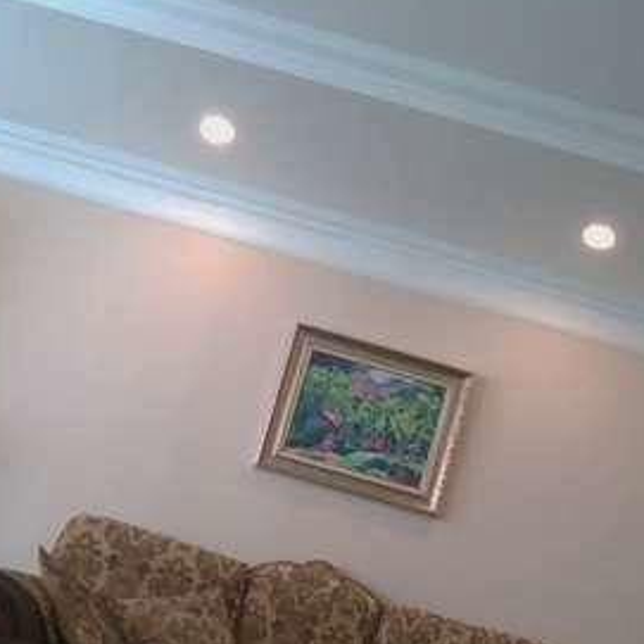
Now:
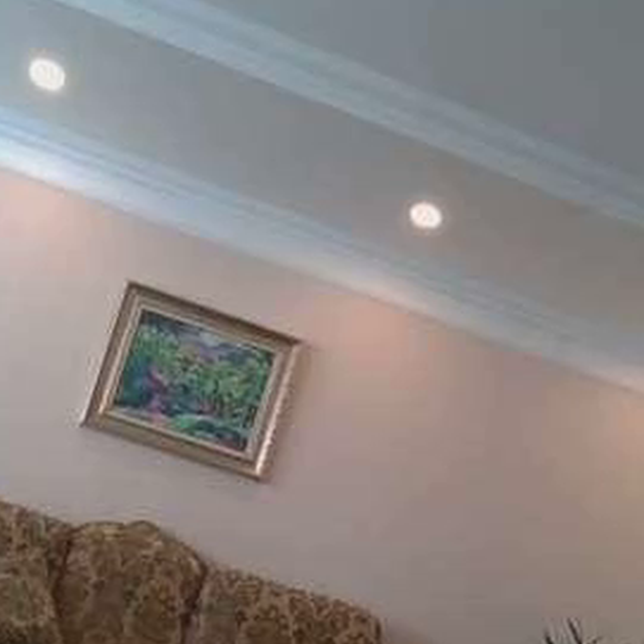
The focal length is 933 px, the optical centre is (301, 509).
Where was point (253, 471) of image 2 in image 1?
[427, 507]
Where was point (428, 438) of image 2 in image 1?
[610, 467]
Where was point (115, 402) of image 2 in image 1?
[287, 443]
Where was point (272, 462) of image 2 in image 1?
[446, 497]
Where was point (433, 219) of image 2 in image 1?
[607, 239]
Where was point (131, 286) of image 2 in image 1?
[301, 328]
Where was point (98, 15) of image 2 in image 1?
[266, 67]
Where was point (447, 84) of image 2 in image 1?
[620, 97]
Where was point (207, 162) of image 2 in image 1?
[373, 202]
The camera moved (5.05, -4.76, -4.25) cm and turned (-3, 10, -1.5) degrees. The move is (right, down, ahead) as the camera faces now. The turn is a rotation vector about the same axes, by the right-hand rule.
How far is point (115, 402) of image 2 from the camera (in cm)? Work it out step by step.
Same point in image 1: (287, 443)
Lens distortion: small
With the camera's turn undone = (287, 443) rotated by (3, -10, 1.5) degrees = (124, 389)
Parallax in y = 389 - 402 = -13 px
Pixels from centre = 389 - 509 = -120 px
Depth = (focal length * move down - pixels from centre * move ahead) / parallax = (933 * (-4.76) - (-120) * (-4.25)) / (-13) = (-4441.08 - 510) / (-13) = -4951.08 / (-13) = 380.9 cm
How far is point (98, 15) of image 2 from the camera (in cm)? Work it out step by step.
Same point in image 1: (266, 67)
Lens distortion: too large to triangulate
Depth: about 295.8 cm
